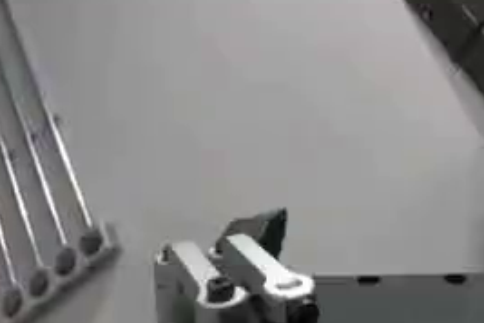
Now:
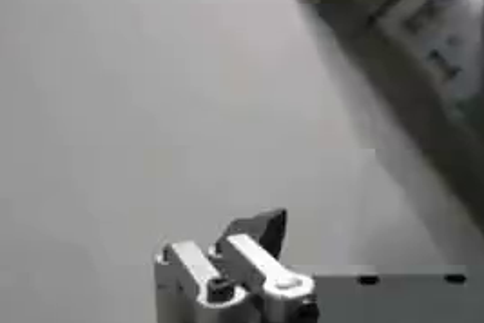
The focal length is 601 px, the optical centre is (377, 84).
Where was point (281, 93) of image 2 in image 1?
[398, 84]
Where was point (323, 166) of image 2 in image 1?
[439, 151]
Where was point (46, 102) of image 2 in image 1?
[194, 99]
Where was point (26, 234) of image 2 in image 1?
[185, 214]
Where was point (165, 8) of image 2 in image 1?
[290, 9]
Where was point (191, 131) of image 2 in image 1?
[318, 121]
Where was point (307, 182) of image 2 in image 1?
[425, 166]
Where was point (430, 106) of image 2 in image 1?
out of view
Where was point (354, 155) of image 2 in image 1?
[468, 140]
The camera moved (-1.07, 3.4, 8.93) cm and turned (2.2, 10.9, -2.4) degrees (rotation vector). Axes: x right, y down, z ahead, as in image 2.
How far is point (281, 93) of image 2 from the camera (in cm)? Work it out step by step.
In image 1: (398, 84)
Lens distortion: small
Without the rotation = (398, 84) rotated by (-2.2, -10.9, 2.4) degrees = (282, 106)
Shift in y = 106 - 93 = 13 px
Pixels from centre = 106 - 84 = 22 px
Depth = (focal length · move down - pixels from centre · move ahead) / shift = (601 · 3.4 - 22 · 8.93) / 13 = (2043.4 - 196.46) / 13 = 1846.94 / 13 = 142.1 cm
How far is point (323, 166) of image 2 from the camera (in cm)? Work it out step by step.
In image 1: (439, 151)
Lens distortion: small
Without the rotation = (439, 151) rotated by (-2.2, -10.9, 2.4) degrees = (321, 175)
Shift in y = 175 - 166 = 9 px, too small to triangulate
Estimated depth ≈ 134.4 cm
